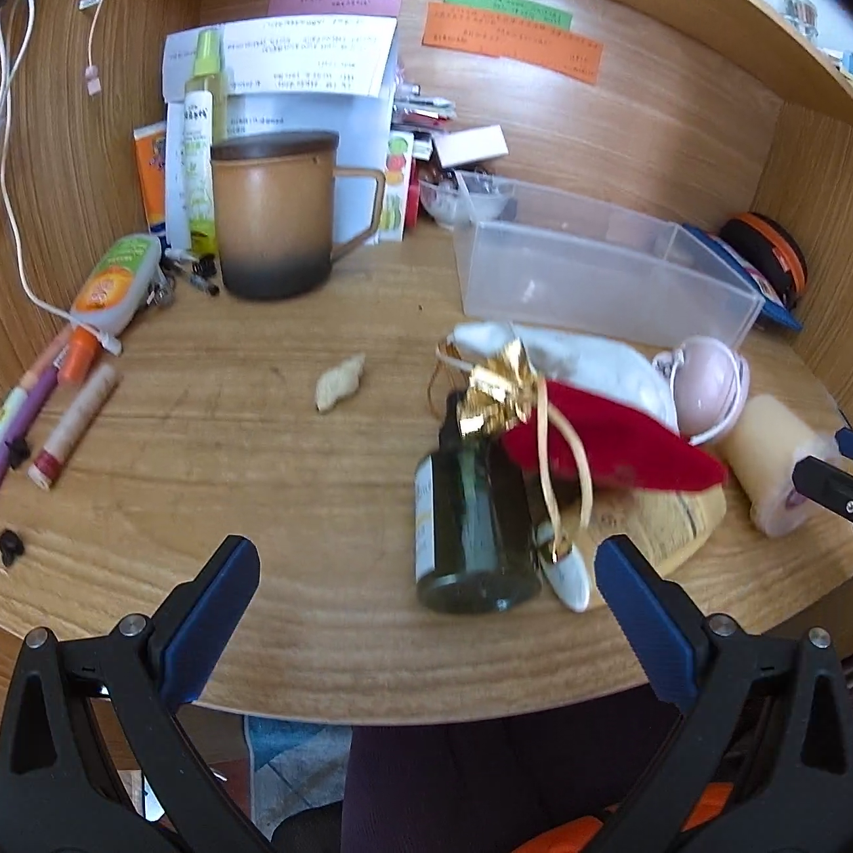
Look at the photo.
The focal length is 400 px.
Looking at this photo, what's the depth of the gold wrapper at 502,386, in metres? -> Approximately 0.127 metres
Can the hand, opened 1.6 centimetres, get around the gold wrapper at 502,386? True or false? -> False
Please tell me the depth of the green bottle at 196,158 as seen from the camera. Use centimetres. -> Approximately 23.7 centimetres
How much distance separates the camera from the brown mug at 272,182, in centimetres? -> Approximately 19.9 centimetres
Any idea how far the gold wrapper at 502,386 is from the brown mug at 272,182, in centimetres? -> Approximately 19.2 centimetres
